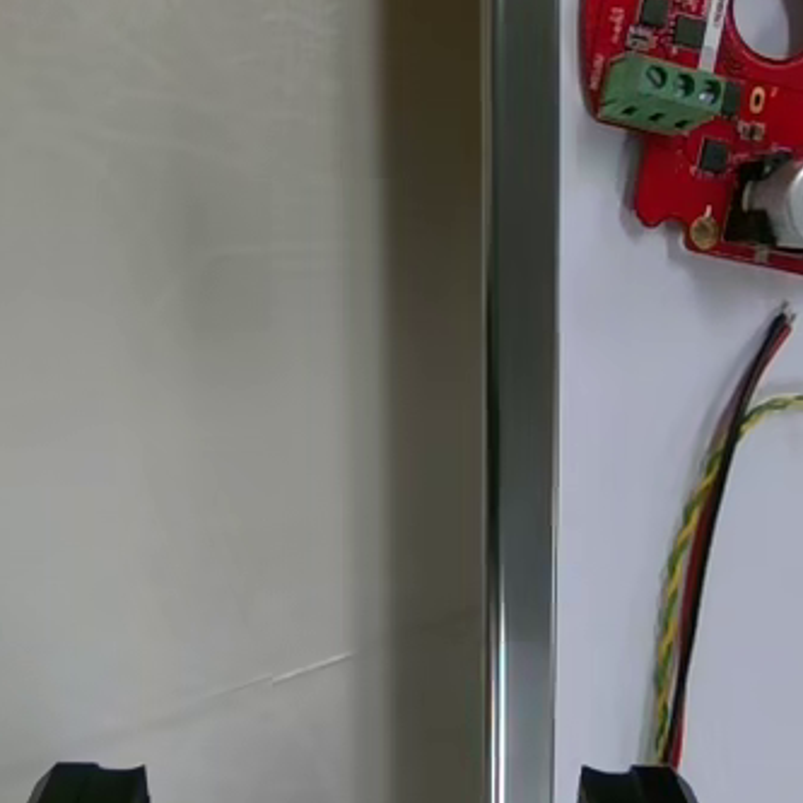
Does the green connector appear somewhere other than left of the photo's centre?
yes
Suppose the green connector gets bumped leftward in the photo. Does that move it toward the centre?
yes
